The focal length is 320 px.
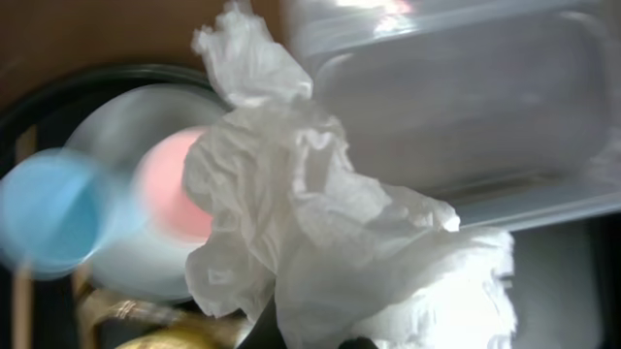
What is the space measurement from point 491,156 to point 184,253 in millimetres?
308

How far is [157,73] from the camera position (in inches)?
11.08

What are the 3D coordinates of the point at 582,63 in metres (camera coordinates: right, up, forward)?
(0.271, 0.109, 0.308)

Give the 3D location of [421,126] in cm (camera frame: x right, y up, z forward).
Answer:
(11.0, 4.5, 30.2)

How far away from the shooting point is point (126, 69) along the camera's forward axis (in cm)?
28.0

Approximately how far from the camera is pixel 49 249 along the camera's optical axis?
0.706 ft

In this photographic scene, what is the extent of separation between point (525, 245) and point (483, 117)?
5.18 inches

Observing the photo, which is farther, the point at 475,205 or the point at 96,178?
the point at 475,205

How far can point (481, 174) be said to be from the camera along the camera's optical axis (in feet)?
0.99

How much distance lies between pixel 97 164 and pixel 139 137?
0.05 metres

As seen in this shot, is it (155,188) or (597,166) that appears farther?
(597,166)

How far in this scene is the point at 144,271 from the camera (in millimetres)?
292

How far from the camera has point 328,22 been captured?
0.978 ft

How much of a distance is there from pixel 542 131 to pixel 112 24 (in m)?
0.43

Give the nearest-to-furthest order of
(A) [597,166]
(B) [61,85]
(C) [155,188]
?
1. (C) [155,188]
2. (B) [61,85]
3. (A) [597,166]

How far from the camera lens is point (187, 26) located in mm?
304

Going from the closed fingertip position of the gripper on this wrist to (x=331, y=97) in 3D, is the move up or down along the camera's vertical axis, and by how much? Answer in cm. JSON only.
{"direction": "up", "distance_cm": 10.8}

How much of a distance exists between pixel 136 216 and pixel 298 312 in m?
0.28

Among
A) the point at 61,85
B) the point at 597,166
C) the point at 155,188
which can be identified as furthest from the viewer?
the point at 597,166

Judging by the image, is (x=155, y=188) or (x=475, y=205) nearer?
(x=155, y=188)

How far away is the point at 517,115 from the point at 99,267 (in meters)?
0.42

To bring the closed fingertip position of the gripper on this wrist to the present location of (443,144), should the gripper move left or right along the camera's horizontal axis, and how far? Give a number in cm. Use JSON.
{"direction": "right", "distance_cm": 13.1}

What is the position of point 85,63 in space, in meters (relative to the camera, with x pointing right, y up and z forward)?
(-0.215, 0.107, 0.302)

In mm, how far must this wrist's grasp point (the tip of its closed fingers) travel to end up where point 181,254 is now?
238

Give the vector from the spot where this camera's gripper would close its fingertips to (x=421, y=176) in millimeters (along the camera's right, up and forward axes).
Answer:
(109, 32, 206)

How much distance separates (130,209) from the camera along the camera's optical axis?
0.972ft

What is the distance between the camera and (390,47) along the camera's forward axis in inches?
11.92
